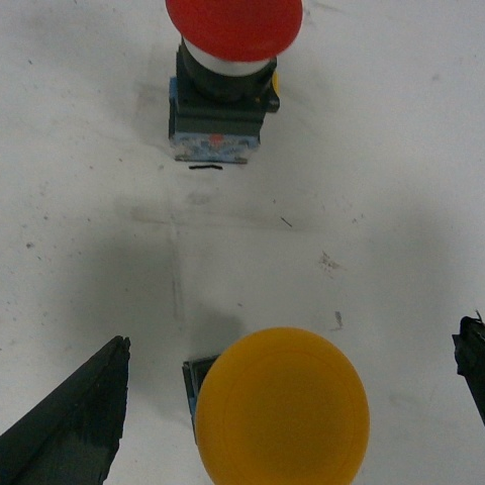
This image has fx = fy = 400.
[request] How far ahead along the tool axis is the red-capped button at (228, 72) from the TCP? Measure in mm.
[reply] 61 mm
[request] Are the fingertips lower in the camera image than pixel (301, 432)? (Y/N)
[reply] N
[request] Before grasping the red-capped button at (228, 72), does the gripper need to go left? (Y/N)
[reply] Y
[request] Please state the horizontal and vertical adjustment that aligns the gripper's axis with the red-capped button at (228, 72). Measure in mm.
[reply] left 13 mm; up 54 mm
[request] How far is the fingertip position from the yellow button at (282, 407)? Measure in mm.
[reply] 19 mm
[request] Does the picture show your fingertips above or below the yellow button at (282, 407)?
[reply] above
